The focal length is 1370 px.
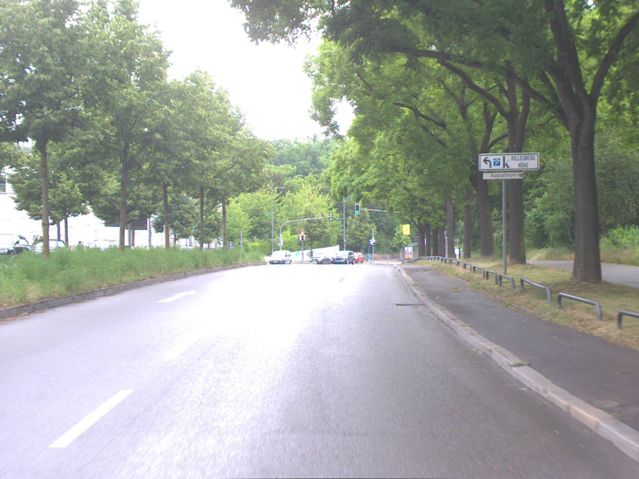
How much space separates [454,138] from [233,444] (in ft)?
126

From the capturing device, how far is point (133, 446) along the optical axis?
29.8 ft

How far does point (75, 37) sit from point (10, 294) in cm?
874

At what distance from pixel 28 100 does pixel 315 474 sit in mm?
21967

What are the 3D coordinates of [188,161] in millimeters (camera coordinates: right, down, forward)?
(-4402, -2609, 45962)

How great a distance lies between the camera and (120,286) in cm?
2976

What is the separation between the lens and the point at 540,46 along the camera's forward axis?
2095 cm

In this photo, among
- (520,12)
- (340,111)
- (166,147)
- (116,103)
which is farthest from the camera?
(340,111)

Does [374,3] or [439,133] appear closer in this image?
[374,3]

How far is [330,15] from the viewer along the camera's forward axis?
3284cm

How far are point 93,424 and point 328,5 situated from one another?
22479 mm

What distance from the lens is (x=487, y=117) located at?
51550 millimetres

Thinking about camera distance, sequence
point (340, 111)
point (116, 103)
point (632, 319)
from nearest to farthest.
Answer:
point (632, 319)
point (116, 103)
point (340, 111)

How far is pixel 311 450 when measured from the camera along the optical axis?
29.9 feet

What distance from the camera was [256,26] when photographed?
2766 centimetres

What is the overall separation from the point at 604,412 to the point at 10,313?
503 inches

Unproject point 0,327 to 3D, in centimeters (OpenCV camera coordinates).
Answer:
(-454, 124, 1948)

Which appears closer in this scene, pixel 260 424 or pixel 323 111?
pixel 260 424

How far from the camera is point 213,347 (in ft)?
53.1

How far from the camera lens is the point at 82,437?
9.57 meters

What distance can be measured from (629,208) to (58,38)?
30.3 metres

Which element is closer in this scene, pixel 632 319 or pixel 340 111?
pixel 632 319

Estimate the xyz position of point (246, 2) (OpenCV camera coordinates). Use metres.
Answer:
(-1.50, -4.82, 28.00)
